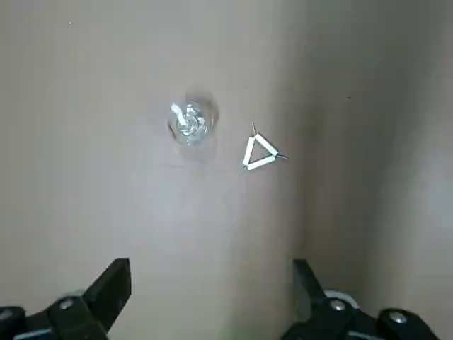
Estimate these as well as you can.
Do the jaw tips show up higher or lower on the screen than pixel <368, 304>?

The jaw tips are higher in the picture.

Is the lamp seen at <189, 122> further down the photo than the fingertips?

No.

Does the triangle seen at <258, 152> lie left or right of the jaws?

I'd say right.

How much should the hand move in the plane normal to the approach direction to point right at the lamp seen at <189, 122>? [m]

Move the gripper 0.073 metres left and 0.102 metres up.

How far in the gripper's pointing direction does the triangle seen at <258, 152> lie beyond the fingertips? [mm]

About 398 millimetres.

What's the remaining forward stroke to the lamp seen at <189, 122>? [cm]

About 39.5 centimetres along the axis.

